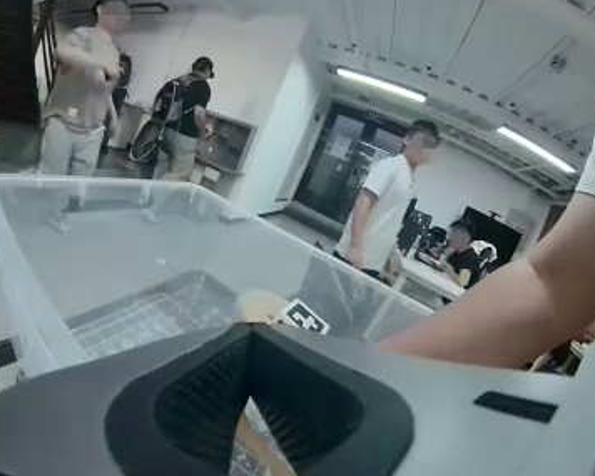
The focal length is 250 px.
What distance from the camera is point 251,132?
9.094 ft

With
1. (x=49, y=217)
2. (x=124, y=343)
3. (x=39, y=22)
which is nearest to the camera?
(x=49, y=217)

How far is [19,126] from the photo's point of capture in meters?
1.826

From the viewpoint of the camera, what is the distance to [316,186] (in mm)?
4863

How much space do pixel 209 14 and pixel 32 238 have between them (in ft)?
13.417

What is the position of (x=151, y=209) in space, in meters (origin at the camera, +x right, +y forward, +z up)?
(-0.279, 0.430, 0.049)

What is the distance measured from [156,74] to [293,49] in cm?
221.9

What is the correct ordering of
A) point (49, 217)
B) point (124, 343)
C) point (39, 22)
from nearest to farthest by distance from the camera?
point (49, 217), point (124, 343), point (39, 22)

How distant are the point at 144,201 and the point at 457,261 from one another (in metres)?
2.434

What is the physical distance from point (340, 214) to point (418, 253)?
2577mm

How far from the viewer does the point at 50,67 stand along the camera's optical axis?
2072 mm

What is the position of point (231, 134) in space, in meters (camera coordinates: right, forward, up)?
(-0.783, 2.830, 1.265)

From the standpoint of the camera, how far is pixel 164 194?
17.63 inches

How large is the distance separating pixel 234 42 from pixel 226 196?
2.084 m

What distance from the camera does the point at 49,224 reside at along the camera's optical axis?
0.819 feet

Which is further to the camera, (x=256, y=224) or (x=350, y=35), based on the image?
(x=350, y=35)

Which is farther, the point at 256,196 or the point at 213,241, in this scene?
the point at 256,196

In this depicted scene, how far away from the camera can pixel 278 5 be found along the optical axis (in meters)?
2.291

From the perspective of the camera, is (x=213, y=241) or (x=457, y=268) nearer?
(x=213, y=241)

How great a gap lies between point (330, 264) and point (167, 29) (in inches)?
178.25

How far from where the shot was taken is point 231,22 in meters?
2.582

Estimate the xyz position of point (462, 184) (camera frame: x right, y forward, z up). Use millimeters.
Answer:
(2816, 4004, 810)

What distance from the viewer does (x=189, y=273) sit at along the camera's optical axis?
0.555 meters
